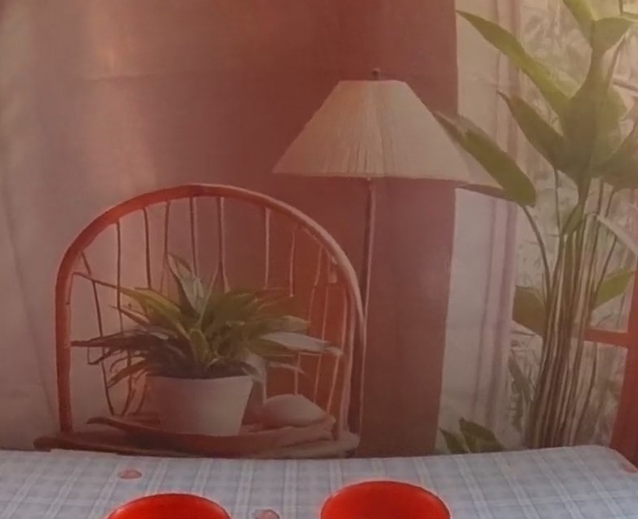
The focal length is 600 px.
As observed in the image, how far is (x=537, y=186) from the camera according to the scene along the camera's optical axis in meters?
0.768

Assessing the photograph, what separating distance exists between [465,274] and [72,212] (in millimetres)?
507

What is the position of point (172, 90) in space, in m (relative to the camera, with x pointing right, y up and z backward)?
(-0.171, 0.210, -0.716)

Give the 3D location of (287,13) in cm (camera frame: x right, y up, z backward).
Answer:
(-3.3, 30.1, -70.5)

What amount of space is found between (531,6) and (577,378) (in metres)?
0.512

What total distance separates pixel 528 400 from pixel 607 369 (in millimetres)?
129

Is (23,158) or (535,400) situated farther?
(535,400)

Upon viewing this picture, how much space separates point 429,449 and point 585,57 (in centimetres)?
58.8

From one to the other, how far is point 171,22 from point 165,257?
0.297 m

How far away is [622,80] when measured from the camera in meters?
0.742

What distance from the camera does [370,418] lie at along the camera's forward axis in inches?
32.68

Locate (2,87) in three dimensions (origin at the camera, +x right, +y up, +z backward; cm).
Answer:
(-39.5, 23.9, -69.9)

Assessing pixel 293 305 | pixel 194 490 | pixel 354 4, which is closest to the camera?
pixel 194 490

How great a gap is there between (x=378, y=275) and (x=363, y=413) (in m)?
0.197

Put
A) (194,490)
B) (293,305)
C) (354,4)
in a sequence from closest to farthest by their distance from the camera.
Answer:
(194,490), (354,4), (293,305)

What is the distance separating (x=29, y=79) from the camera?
2.301 ft

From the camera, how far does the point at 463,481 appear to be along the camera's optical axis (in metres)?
0.652

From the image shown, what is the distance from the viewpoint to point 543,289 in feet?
2.613

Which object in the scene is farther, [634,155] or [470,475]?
[634,155]

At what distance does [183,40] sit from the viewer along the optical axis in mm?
706

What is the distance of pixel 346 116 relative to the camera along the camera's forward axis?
0.734m

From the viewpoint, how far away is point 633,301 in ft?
2.631
